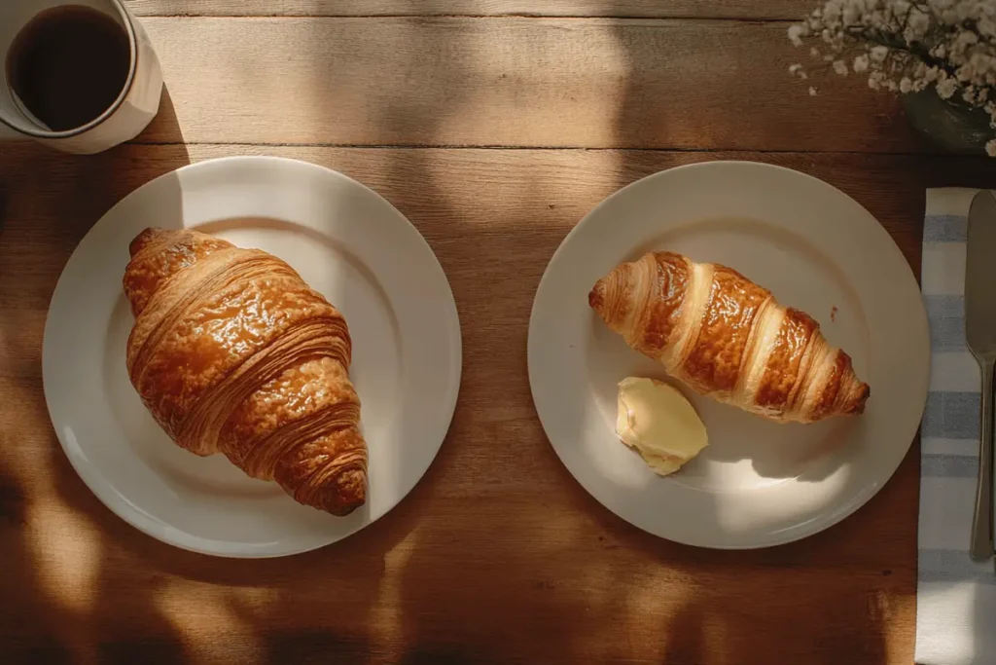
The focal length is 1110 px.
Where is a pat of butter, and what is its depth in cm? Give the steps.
Location: (658, 424)
Endpoints: (622, 381), (690, 459)
Size in the image = sqrt((690 - 622)^2 + (459 - 381)^2) = 103 px
Real size: about 6.3 cm
Distance = focal length * real size / size in the image = 1110 * 6.3 / 103 = 67.9 cm
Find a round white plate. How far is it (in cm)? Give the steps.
Location: (333, 267)
Endpoints: (67, 450), (438, 261)
Size in the image = sqrt((438 - 67)^2 + (450 - 261)^2) = 416 px
Real size: about 25.5 cm
Distance = focal length * real size / size in the image = 1110 * 25.5 / 416 = 68.0 cm
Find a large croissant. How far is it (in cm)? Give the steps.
Location: (245, 364)
Endpoints: (137, 237), (361, 503)
Size in the image = sqrt((361 - 137)^2 + (503 - 237)^2) = 348 px
Real size: about 19.6 cm
Distance = focal length * real size / size in the image = 1110 * 19.6 / 348 = 62.5 cm
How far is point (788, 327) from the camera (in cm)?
64.4
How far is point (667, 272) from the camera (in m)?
0.646
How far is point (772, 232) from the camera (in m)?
0.689
